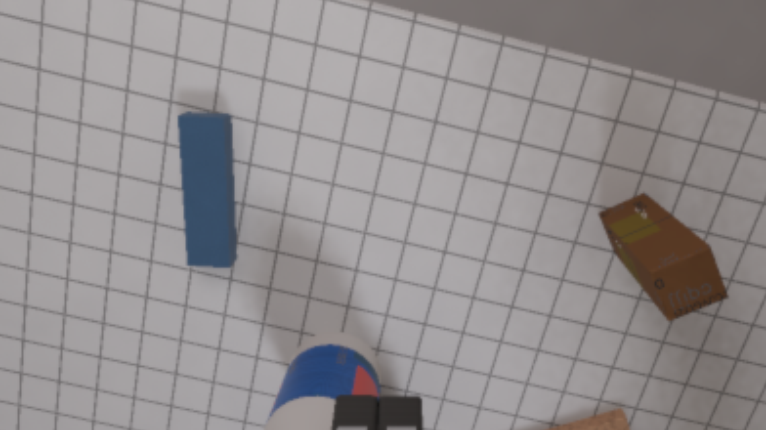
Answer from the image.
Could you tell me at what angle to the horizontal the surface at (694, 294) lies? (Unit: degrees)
0
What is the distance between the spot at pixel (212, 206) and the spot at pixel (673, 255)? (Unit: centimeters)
20.9
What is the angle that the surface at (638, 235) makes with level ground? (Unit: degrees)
90
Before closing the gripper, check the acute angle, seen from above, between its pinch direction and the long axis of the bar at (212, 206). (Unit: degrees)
88
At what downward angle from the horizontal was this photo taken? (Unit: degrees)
74
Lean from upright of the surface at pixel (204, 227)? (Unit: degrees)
90
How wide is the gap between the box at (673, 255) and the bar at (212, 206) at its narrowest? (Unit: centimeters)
18.1
